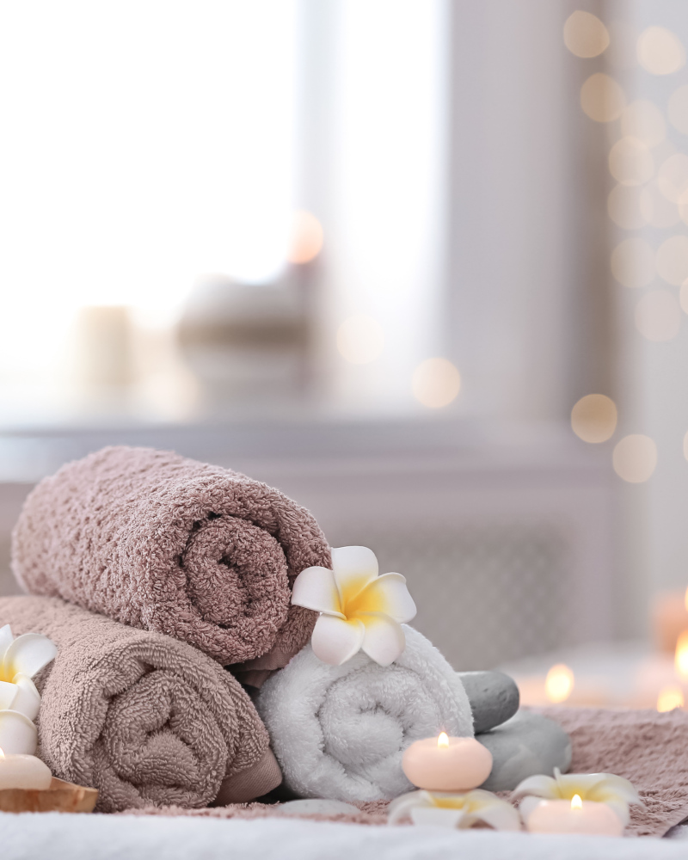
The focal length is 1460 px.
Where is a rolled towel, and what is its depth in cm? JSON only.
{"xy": [172, 550], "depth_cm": 69.7}
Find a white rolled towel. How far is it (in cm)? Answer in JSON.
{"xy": [359, 718], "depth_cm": 70.9}
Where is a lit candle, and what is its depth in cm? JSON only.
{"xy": [574, 818], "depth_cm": 63.6}
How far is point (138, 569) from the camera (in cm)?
69.7
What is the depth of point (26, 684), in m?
0.700
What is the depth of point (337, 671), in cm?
71.5
